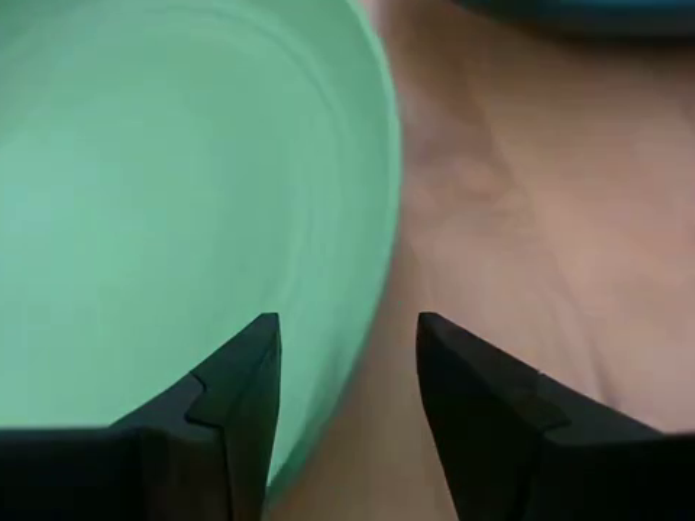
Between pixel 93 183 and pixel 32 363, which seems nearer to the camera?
pixel 32 363

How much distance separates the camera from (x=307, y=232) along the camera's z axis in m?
0.141

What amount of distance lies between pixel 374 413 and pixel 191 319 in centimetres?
6.3

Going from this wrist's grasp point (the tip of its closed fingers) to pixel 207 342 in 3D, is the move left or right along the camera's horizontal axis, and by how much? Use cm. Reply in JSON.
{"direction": "left", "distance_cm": 4.2}

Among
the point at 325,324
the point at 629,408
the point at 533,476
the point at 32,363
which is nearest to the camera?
the point at 533,476

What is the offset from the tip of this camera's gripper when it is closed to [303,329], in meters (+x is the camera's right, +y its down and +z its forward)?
(-0.013, 0.000, 0.019)

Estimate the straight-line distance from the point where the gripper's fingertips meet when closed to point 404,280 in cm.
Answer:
2.7

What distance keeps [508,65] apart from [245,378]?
12.4cm

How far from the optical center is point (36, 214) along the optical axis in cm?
17.1

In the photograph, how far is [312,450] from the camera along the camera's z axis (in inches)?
4.56

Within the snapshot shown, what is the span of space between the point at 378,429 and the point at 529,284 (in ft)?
0.168

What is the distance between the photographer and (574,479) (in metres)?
0.056

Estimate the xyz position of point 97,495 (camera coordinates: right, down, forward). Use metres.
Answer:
(-0.019, 0.018, 0.034)

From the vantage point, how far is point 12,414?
14.0cm

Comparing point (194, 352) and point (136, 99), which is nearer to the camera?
point (194, 352)

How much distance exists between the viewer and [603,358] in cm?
11.0

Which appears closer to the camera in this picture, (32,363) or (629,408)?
(629,408)

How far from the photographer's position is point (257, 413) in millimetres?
74

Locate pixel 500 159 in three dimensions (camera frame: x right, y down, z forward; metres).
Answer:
(0.042, -0.028, 0.134)

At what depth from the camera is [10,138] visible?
187 millimetres

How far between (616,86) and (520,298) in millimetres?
67

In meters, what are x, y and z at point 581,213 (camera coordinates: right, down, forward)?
(0.059, -0.012, 0.124)

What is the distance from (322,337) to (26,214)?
13.3 cm

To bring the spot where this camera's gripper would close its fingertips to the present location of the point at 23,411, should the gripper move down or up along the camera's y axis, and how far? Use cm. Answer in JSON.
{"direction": "down", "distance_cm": 2.9}

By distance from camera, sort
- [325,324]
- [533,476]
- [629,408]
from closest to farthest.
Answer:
[533,476], [629,408], [325,324]

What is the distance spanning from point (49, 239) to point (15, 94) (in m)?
0.079

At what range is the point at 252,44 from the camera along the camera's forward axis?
171 millimetres
